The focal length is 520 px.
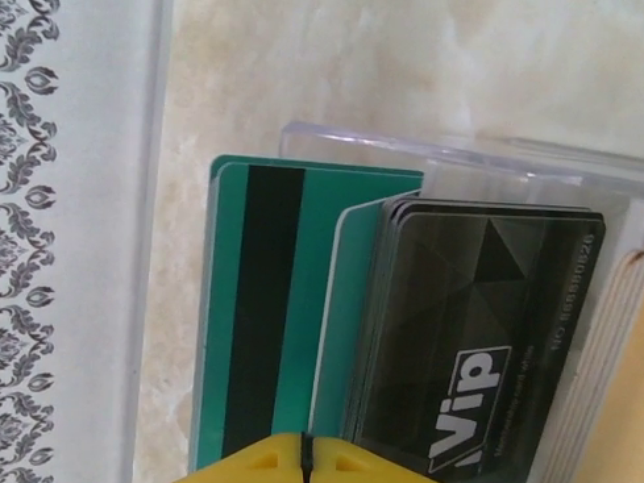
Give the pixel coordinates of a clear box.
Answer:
(445,153)

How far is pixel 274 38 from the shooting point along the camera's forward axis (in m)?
0.20

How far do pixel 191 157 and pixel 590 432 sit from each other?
207mm

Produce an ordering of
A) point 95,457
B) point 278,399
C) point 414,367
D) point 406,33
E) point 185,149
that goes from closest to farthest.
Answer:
point 414,367 → point 278,399 → point 406,33 → point 185,149 → point 95,457

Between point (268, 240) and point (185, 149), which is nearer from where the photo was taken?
point (268, 240)

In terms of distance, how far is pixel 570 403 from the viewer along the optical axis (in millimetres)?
86

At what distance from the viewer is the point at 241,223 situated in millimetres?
106

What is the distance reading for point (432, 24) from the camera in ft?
0.51

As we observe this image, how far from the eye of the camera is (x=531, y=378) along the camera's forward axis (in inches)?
4.54

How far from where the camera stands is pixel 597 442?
0.274 feet

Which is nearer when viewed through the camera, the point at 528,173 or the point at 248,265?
the point at 248,265

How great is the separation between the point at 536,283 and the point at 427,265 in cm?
2.8

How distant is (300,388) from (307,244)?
0.121 feet

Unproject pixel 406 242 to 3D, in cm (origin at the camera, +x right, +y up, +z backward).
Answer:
(1.5, 0.0, -9.1)

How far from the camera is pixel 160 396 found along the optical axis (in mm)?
293

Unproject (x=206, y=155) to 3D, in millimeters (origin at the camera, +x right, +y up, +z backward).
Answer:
(-53, 39, -238)

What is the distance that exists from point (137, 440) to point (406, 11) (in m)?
0.29

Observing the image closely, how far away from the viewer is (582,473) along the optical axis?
8.5cm
